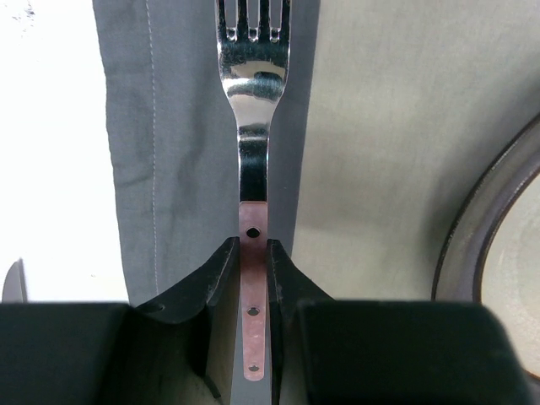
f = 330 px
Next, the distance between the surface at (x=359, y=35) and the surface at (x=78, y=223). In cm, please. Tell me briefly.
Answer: Estimated: 17.5 cm.
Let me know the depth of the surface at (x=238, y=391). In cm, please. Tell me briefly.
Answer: About 23.4 cm from the camera.
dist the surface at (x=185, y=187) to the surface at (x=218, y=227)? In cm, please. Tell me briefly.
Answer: About 2.7 cm.
